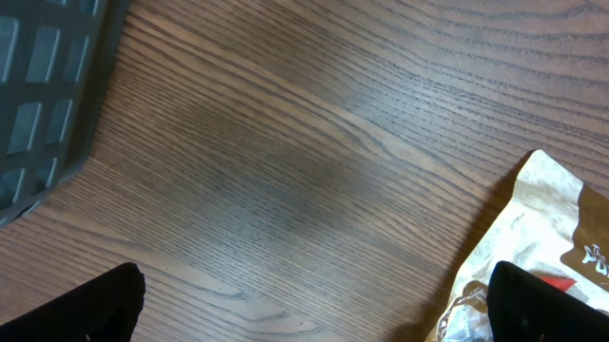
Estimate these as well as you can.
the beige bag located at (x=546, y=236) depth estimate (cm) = 19.0
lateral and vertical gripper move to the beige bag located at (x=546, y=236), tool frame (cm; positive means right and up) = [+15.0, -4.7]
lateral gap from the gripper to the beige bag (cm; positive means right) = +15.0
